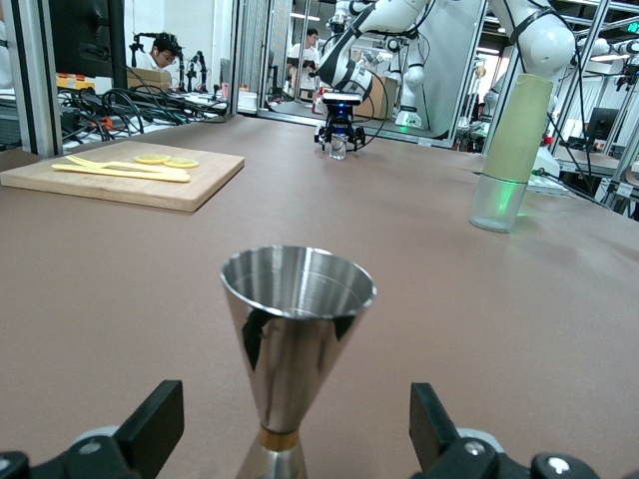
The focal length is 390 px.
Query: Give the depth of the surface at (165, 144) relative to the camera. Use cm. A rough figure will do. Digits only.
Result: 89
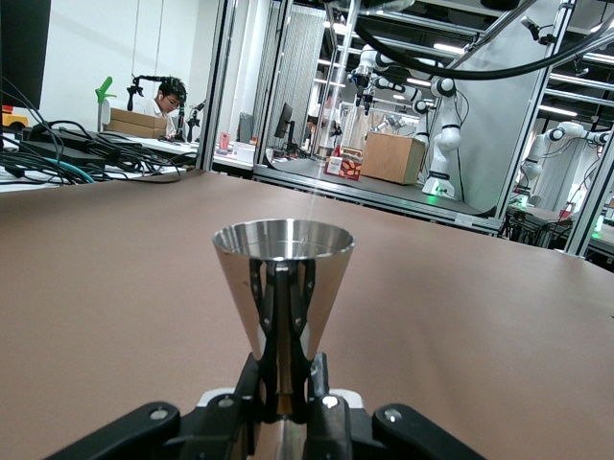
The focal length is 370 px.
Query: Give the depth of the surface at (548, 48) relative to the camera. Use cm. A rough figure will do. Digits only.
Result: 161
